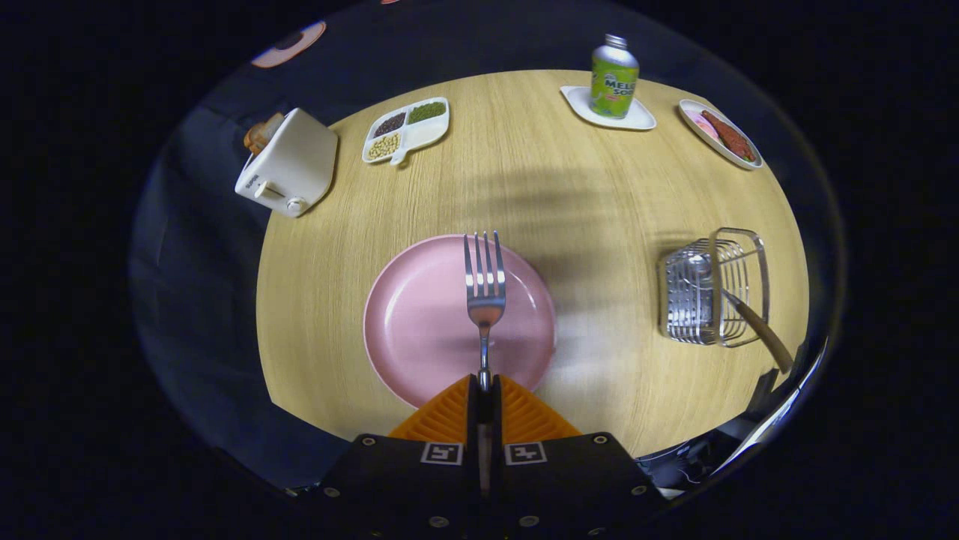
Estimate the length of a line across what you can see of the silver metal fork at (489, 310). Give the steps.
Physical size ≈ 2.4 cm
Endpoints: (468, 312), (504, 310)
Size in the image = √((504 − 468)² + (312 − 310)²) = 36 px
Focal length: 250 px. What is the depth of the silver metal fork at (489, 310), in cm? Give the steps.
Distance = focal length × physical size / size in the image = 250 × 2.4 / 36 = 16.7 cm
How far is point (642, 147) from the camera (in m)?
0.24
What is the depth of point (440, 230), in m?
0.28
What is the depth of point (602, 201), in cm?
24.5
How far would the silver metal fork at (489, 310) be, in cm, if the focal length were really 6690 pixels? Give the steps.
Distance = focal length × physical size / size in the image = 6690 × 2.4 / 36 = 446.0 cm
